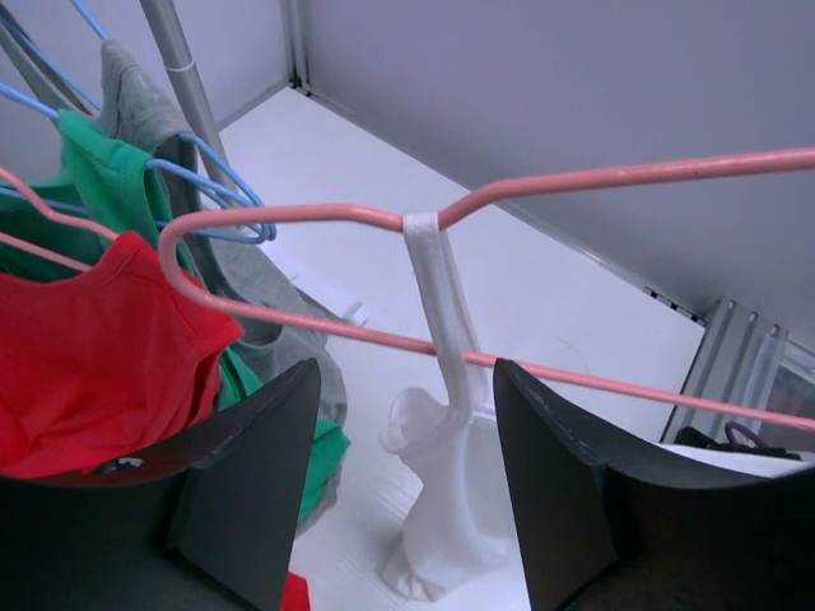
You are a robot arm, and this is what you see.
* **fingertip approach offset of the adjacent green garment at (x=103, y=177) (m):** 0.10
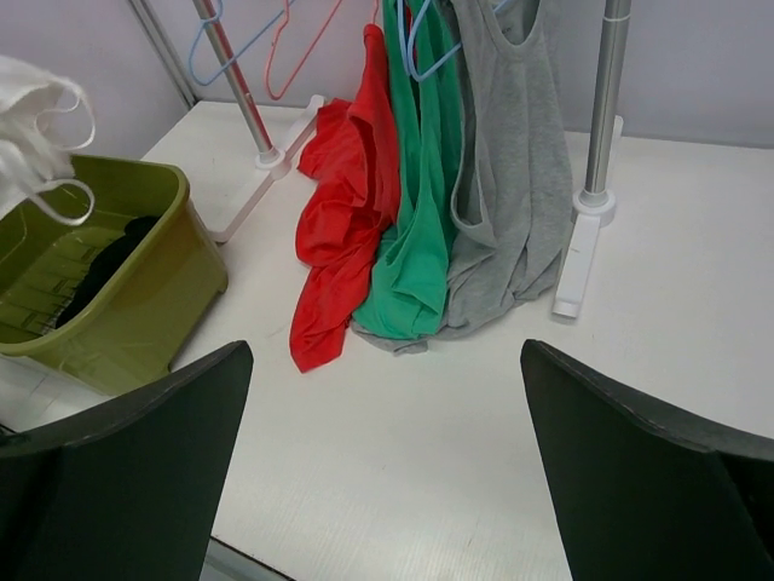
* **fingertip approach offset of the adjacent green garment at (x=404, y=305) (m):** 0.25
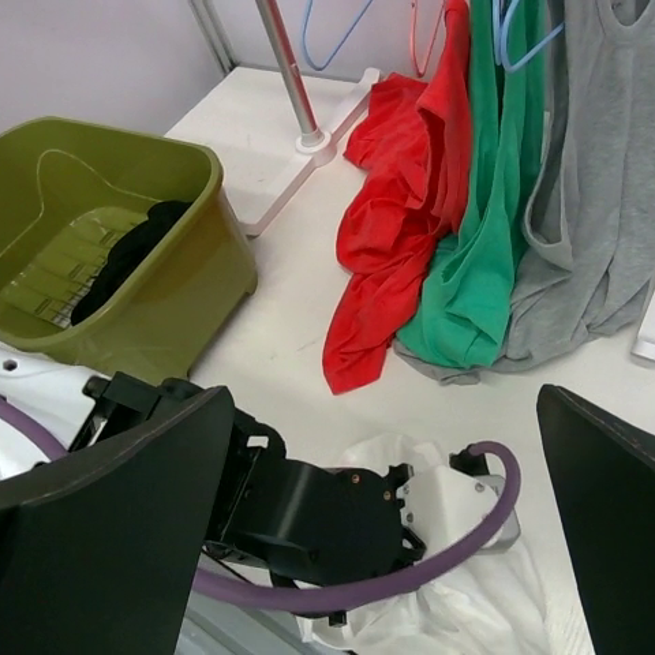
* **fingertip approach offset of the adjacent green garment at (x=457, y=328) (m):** 0.26
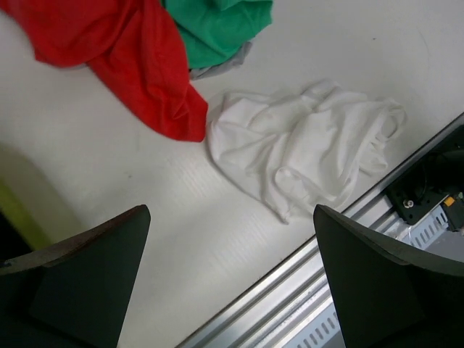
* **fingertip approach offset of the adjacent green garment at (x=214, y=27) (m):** 0.26
